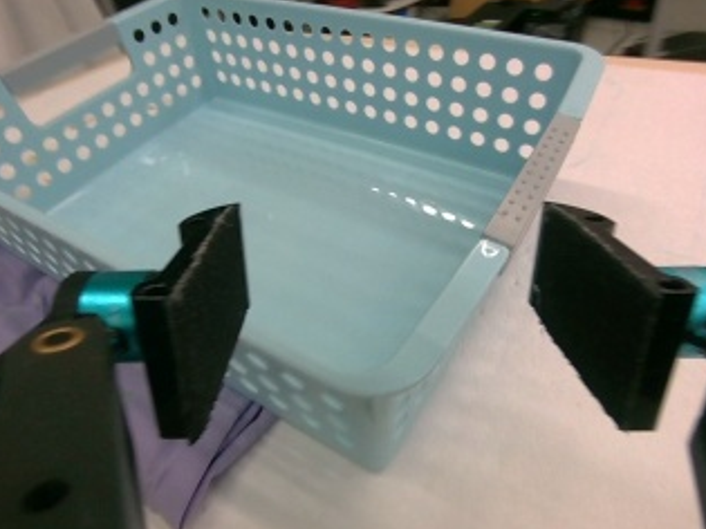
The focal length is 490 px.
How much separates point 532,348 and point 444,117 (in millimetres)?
161

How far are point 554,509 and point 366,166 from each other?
23.5cm

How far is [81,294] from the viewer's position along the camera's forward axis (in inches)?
3.26

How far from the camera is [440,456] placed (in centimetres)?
18.6

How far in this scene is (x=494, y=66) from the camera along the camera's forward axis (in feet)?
0.901

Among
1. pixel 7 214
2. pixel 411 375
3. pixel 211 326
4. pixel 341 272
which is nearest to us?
pixel 211 326

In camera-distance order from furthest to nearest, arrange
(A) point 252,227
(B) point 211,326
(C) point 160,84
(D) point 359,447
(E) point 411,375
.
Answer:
(C) point 160,84 → (A) point 252,227 → (D) point 359,447 → (E) point 411,375 → (B) point 211,326

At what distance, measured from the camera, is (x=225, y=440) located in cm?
19.7

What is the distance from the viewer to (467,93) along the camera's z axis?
292mm

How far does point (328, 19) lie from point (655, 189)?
0.753 ft

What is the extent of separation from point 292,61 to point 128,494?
0.346 metres

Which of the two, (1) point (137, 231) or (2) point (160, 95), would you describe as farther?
(2) point (160, 95)

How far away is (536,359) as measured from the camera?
213 mm

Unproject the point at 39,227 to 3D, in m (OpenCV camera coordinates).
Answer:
(-0.127, -0.015, 0.195)

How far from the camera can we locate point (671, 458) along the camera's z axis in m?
0.175

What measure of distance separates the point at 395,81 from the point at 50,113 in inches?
15.57

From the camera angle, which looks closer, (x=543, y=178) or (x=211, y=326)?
(x=211, y=326)

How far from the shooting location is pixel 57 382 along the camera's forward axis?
0.061m

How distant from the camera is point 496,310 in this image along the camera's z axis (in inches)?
9.32

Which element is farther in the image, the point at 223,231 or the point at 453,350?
the point at 453,350

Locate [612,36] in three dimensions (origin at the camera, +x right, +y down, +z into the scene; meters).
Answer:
(1.143, -1.000, 2.127)

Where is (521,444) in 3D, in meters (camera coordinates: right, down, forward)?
(0.064, 0.069, 0.186)

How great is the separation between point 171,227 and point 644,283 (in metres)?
0.288
